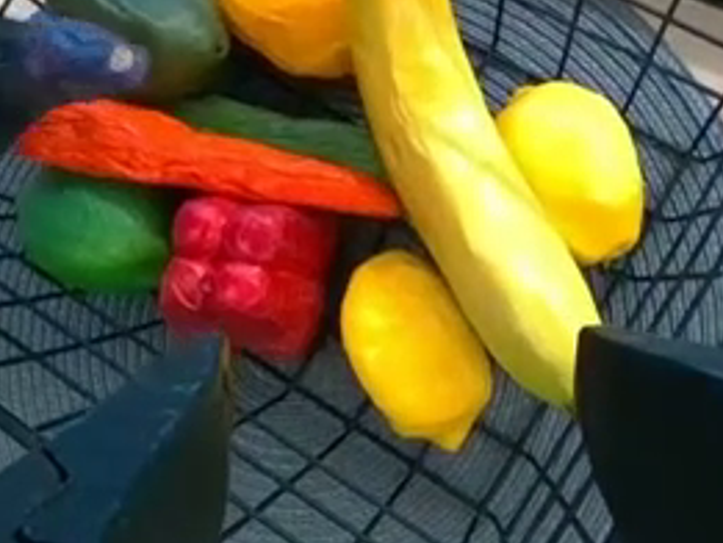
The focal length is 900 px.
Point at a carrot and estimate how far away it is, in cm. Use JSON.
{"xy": [114, 139], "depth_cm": 32.2}
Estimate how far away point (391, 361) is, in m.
0.305
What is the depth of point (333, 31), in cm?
33.4
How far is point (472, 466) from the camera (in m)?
0.340
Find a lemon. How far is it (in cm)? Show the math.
Location: (563, 128)
Edges: (537, 86), (631, 246)
Apparent size = √((631 − 537)² + (246 − 86)²) = 186 px
Actual size ≈ 6.4 cm
Depth = focal length × actual size / apparent size = 900 × 6.4 / 186 = 31.0 cm
